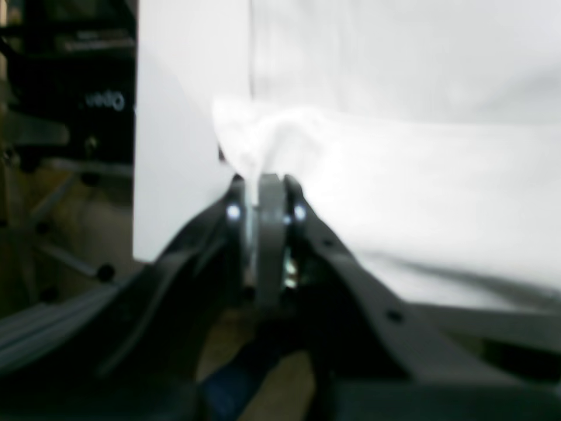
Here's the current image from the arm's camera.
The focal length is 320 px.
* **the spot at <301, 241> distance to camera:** 0.097m
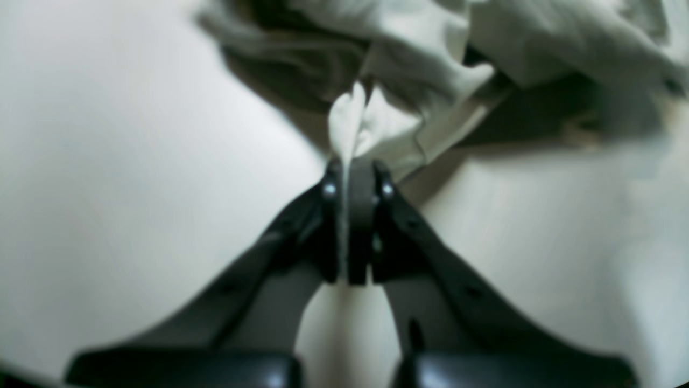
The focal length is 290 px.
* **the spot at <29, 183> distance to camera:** 0.152m
